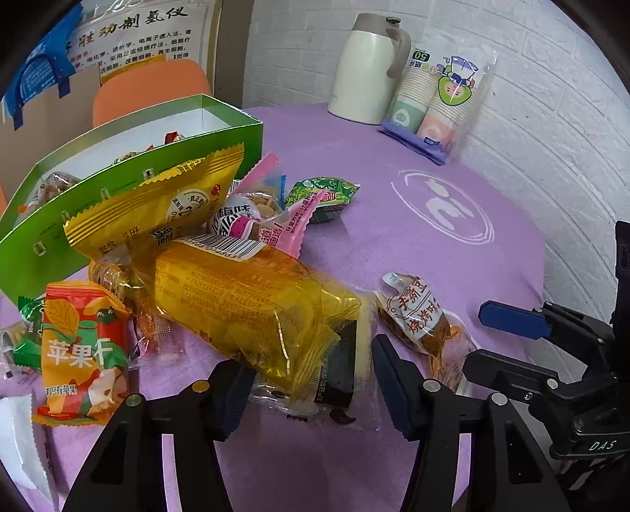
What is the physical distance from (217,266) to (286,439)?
0.09 meters

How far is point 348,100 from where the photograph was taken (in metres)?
0.40

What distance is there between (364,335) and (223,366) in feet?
0.24

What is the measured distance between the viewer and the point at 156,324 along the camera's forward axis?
4.15 inches

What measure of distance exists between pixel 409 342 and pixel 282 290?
0.283 ft

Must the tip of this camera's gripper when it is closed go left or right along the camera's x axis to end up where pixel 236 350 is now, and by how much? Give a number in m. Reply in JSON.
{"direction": "left", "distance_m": 0.031}

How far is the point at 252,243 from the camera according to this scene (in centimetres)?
10.8

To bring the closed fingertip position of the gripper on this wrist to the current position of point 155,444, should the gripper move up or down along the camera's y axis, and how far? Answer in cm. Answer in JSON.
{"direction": "down", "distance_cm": 1.8}

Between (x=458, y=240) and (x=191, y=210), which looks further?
(x=458, y=240)

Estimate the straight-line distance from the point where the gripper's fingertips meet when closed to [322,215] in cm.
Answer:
9.7

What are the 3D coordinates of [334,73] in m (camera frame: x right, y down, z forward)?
(0.049, -0.555, 0.489)

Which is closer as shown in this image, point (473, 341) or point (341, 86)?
point (473, 341)

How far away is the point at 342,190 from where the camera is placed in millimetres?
193

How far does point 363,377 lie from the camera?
0.378 feet

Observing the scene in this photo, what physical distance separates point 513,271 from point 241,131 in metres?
0.30

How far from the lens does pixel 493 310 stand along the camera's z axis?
13.5 centimetres

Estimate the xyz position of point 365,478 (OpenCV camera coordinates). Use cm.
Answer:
(2.4, 10.0, 8.7)

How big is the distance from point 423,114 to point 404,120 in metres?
0.04

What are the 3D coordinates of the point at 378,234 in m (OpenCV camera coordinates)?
(0.054, -0.036, 0.201)

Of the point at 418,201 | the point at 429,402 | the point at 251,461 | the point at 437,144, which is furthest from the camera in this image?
the point at 437,144

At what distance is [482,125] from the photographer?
0.32m

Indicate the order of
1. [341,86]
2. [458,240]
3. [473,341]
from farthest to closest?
1. [341,86]
2. [458,240]
3. [473,341]

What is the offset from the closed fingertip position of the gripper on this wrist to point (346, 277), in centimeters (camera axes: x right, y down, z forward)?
(2.1, -3.4, 3.5)

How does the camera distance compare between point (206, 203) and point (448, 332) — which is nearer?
point (206, 203)

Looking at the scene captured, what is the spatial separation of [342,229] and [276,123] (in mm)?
285

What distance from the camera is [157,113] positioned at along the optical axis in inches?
8.82

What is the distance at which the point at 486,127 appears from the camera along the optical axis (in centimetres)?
31.5
